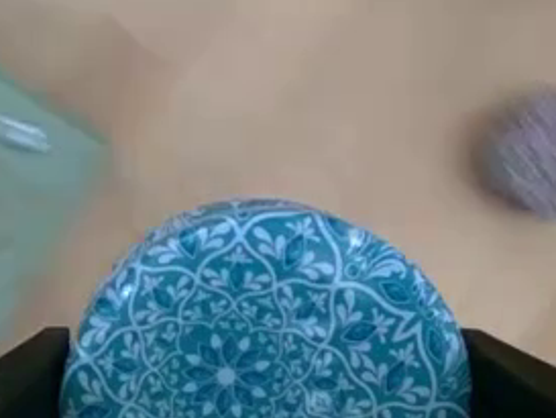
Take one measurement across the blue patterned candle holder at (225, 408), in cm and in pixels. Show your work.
Physical size ≈ 5.7 cm
Opposite edges: (62, 408), (469, 408)
Apparent size = 469 - 62 = 407 px
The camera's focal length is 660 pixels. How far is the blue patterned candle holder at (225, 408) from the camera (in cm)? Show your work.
Distance = focal length × physical size / apparent size = 660 × 5.7 / 407 = 9.2 cm
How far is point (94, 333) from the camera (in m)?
0.091
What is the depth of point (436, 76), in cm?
33.5
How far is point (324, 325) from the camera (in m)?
0.090
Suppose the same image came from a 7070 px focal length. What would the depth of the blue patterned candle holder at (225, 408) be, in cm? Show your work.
Distance = focal length × physical size / apparent size = 7070 × 5.7 / 407 = 99.0 cm
